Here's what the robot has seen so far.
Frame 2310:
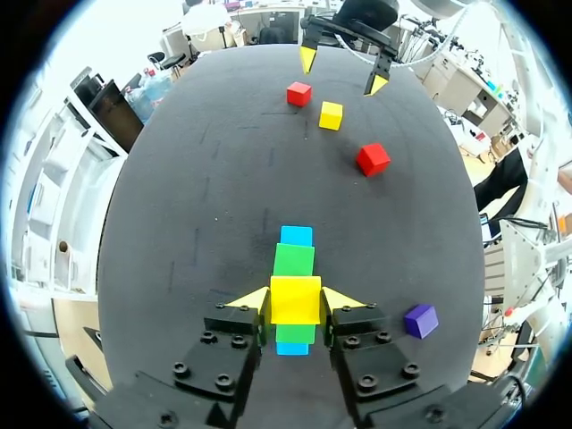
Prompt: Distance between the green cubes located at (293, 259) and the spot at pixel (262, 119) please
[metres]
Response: 0.232 m

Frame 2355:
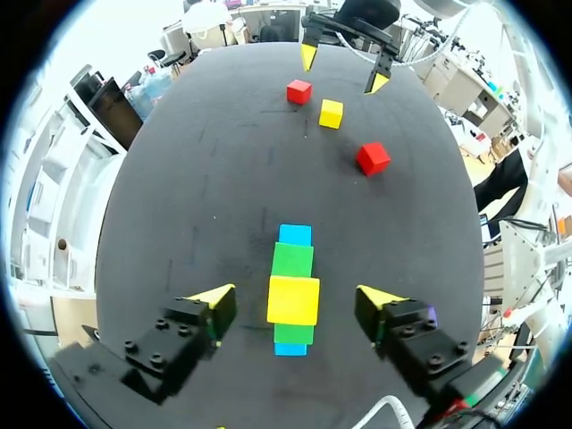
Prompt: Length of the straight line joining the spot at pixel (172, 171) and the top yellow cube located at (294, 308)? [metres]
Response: 0.253 m

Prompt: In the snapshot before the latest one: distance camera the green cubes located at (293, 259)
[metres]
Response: 0.146 m

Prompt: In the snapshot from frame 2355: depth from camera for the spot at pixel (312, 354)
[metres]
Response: 0.169 m

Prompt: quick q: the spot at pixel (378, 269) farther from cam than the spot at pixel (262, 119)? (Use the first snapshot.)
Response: no

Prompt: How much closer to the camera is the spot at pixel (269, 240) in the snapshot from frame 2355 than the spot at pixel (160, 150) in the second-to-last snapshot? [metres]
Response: 0.043 m

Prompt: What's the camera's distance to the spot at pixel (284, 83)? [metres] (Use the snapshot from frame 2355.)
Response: 0.295 m

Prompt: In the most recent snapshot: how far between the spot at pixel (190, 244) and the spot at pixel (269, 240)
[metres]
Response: 0.098 m

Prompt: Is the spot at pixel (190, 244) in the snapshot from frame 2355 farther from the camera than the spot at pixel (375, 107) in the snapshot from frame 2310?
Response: no

